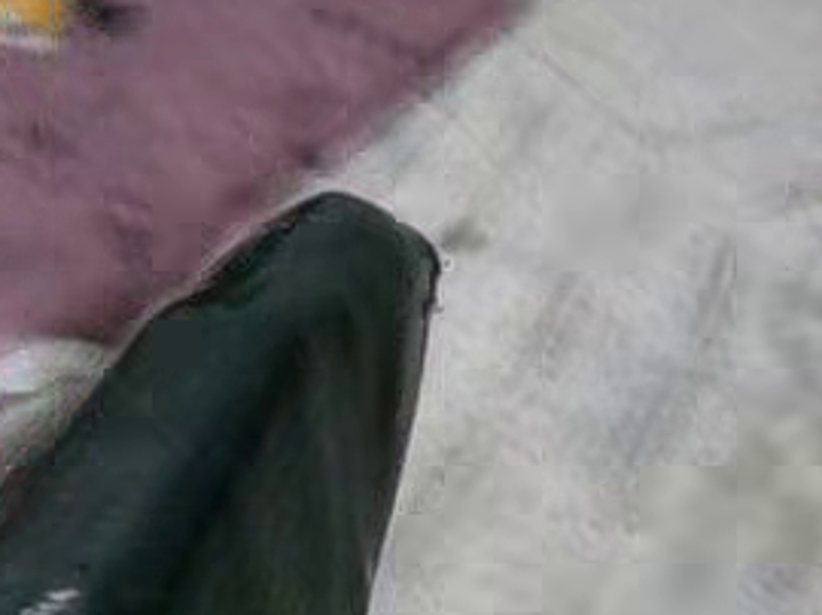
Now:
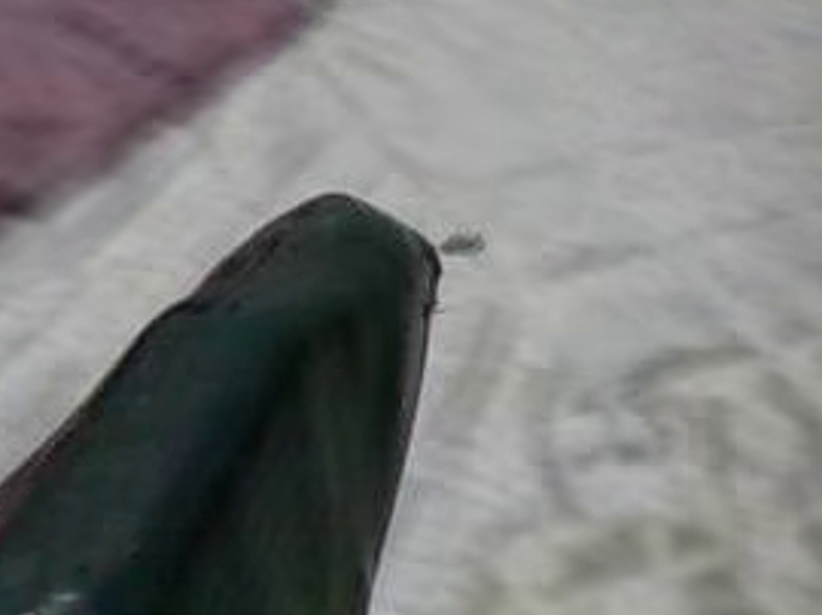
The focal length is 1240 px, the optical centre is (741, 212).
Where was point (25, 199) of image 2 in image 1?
[317, 156]
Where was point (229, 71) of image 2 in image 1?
[459, 53]
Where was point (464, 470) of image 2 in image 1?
[724, 363]
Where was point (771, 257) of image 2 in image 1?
out of view
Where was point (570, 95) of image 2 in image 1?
[759, 66]
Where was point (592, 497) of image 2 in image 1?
out of view
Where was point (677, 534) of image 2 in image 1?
out of view
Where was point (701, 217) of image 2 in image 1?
out of view
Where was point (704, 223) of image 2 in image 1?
out of view
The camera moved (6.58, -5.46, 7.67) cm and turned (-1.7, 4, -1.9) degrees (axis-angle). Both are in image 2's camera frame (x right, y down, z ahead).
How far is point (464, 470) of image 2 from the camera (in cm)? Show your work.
Same point in image 1: (724, 363)
Lens distortion: small
Corrected for the turn = (724, 363) rotated by (1.7, -4, 1.9) degrees = (633, 324)
Shift in x = 633 − 464 = 169 px
Pixels from centre = 633 − 741 = -108 px
Depth = (focal length × move right − pixels from centre × move ahead) ÷ shift = (1240 × 6.58 − (-108) × 7.67) ÷ 169 = (8159.2 − (-828.36)) ÷ 169 = 8987.56 ÷ 169 = 53.2 cm
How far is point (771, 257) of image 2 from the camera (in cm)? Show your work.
Same point in image 1: out of view, so can't triangulate
Estimated depth ≈ 69.5 cm
